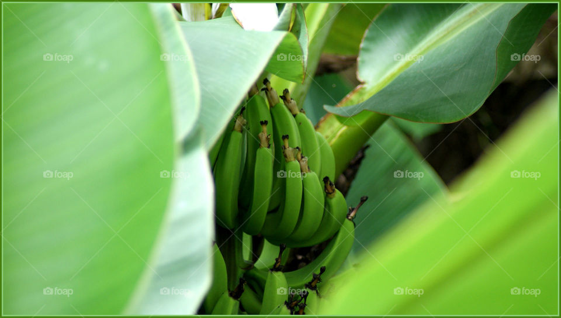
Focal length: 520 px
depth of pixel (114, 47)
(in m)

Roughly 0.380 metres

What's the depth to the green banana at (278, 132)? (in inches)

Roughly 24.4 inches

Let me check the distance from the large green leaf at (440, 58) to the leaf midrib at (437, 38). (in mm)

Roughly 90 millimetres

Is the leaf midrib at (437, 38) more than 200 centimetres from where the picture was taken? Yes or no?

No

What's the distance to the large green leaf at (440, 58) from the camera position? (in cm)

Roughly 69.7 centimetres

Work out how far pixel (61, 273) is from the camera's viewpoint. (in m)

Roughly 0.356 metres

